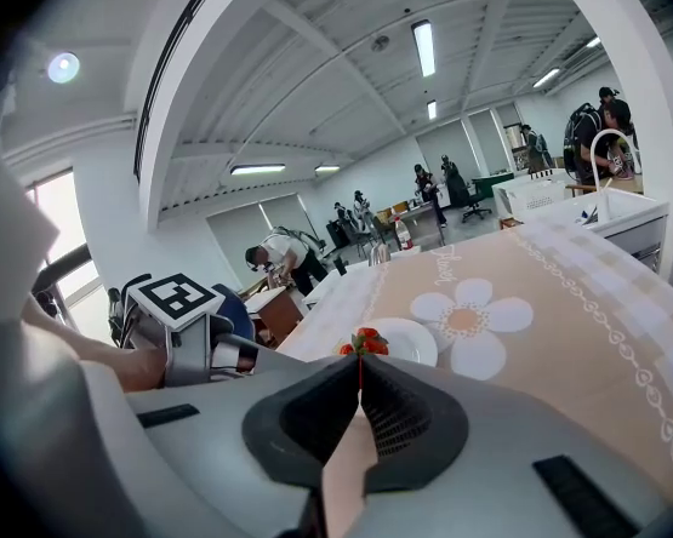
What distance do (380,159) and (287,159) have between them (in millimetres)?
2555

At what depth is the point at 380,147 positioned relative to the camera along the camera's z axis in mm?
4354

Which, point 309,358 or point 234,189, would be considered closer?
point 309,358

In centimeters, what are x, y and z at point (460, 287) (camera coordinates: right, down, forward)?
(19.6, 3.2, 25.2)

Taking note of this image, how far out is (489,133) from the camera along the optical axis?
10.897 feet

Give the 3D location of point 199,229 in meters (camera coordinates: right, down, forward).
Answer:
(-2.921, -0.803, 3.431)

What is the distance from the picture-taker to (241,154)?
2502 mm

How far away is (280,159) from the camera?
132.11 inches

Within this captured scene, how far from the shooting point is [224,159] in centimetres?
258.6

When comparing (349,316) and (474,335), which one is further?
(349,316)

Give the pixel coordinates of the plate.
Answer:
[408, 343]

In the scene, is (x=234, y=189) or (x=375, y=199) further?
(x=375, y=199)

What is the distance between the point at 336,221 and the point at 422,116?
3.619 m

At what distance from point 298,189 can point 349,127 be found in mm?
2115

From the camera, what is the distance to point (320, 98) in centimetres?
214.5

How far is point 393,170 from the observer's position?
14.631 feet

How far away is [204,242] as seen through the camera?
11.440 ft

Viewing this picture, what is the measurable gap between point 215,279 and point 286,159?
9.474 ft
